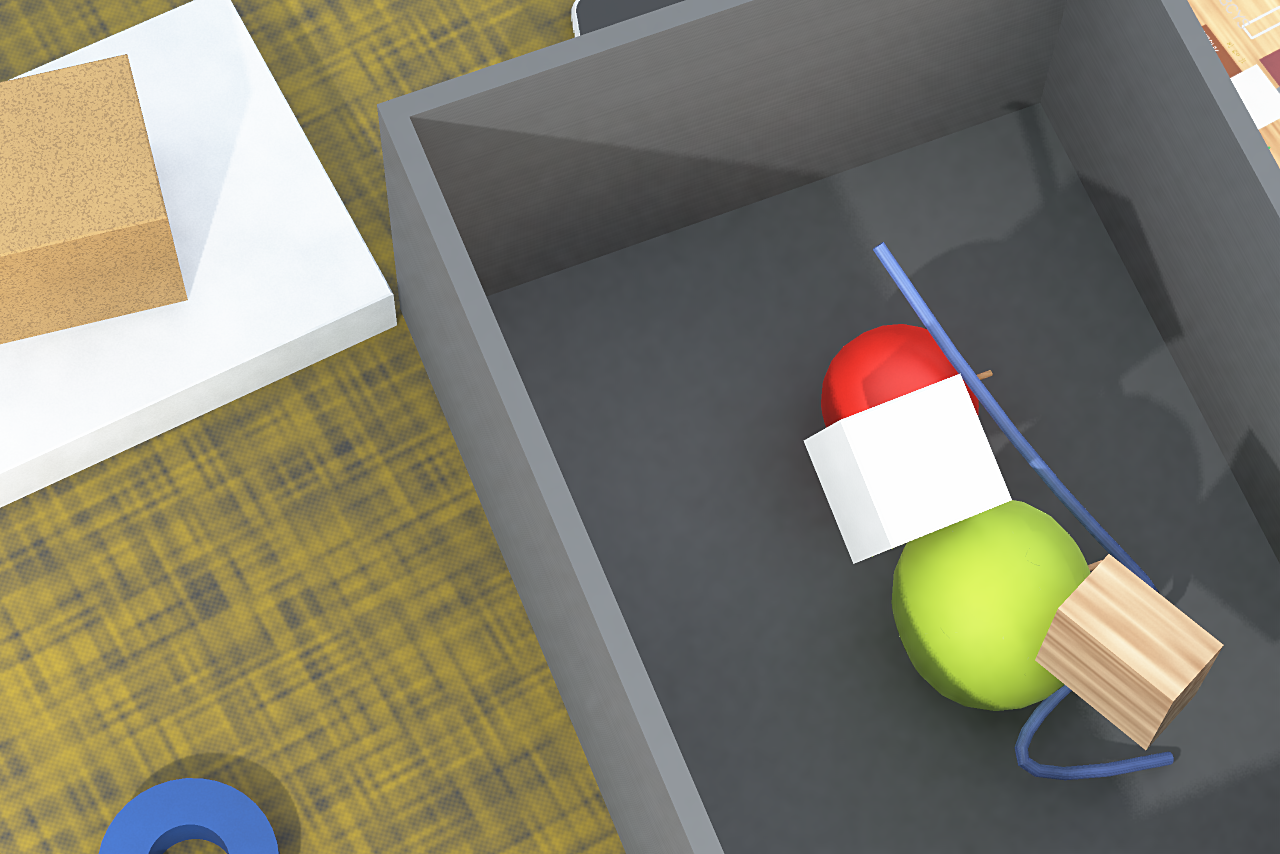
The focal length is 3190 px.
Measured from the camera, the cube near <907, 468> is 116cm away.
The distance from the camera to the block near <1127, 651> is 115cm.
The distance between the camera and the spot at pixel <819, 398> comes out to 132cm.
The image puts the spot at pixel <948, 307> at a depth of 134cm.
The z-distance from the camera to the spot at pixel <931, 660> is 121cm.
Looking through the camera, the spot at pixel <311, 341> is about 130cm away.
